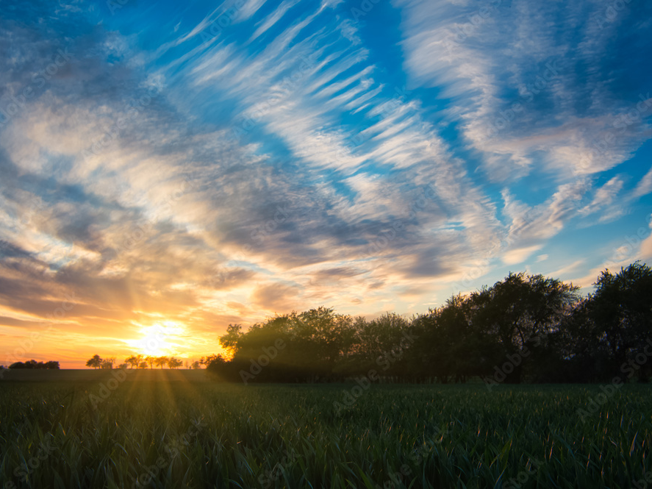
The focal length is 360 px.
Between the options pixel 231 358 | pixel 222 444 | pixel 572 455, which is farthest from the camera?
pixel 231 358

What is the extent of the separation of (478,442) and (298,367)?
2770 inches

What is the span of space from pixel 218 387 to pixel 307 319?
46.0 meters

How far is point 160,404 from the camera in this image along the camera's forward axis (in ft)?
31.6

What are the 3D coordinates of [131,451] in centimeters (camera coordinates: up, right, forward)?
(-195, -182, 335)

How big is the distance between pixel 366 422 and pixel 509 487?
370 centimetres

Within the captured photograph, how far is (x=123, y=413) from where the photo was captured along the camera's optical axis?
251 inches

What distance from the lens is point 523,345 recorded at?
5655 centimetres

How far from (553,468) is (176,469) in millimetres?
2942

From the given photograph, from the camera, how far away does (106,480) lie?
2764 millimetres

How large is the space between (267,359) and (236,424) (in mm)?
69205

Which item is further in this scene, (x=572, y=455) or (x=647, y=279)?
(x=647, y=279)

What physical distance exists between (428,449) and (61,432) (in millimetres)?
4005

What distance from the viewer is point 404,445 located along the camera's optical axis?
140 inches

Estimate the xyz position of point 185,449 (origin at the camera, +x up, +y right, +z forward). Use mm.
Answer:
(-1929, -1317, 3359)

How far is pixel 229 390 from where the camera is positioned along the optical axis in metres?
23.3

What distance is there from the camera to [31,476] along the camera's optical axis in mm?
2769

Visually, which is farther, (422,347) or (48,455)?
(422,347)

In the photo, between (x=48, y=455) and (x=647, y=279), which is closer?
(x=48, y=455)

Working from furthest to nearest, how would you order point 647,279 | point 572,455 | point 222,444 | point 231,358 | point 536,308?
point 231,358 > point 536,308 > point 647,279 > point 222,444 > point 572,455

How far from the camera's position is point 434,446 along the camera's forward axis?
3.09m

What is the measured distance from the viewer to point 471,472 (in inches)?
106

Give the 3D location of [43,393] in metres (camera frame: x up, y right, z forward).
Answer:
(-5.16, -9.74, 12.26)
